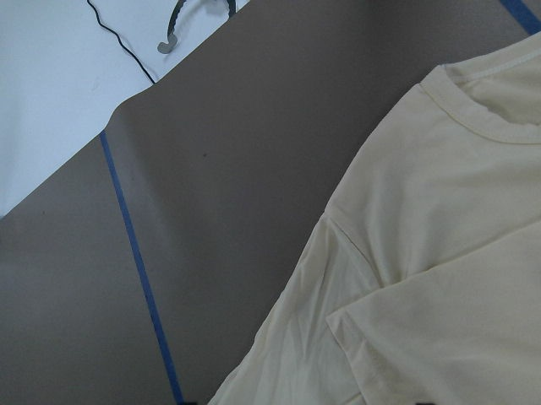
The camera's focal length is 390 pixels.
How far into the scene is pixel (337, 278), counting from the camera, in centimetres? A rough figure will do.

It's about 31 centimetres away.

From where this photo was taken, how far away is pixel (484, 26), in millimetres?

Approximately 285 millimetres.

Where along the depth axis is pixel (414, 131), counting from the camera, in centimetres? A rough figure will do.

About 30 centimetres from the camera.

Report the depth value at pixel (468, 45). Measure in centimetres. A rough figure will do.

I'd say 29 centimetres.

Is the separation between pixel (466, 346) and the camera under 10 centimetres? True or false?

false

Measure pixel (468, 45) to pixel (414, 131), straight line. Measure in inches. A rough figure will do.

I'd say 3 inches.

